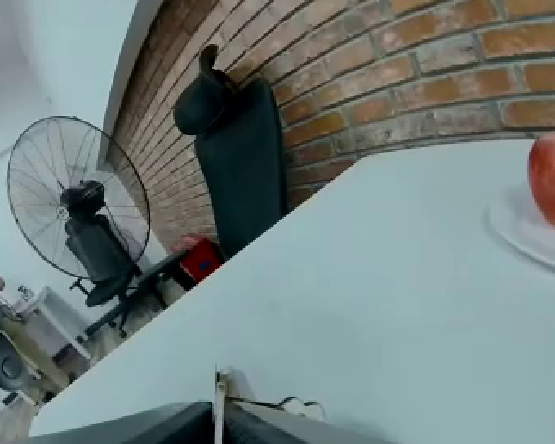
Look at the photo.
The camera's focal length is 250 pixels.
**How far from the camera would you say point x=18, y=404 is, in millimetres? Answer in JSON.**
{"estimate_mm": 1289}

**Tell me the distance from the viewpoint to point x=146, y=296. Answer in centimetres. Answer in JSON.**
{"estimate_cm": 237.9}

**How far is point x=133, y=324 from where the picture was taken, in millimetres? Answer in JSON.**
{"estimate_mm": 2011}

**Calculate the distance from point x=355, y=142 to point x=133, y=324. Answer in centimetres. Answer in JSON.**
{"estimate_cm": 242.1}

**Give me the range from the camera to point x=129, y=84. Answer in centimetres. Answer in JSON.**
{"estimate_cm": 114.5}

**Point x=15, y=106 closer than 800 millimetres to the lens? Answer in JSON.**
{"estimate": false}

